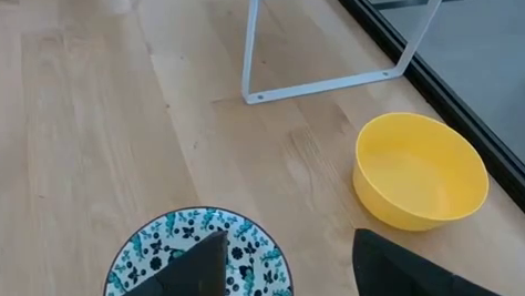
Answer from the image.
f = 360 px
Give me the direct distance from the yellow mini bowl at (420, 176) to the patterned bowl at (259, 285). 20.8 cm or so.
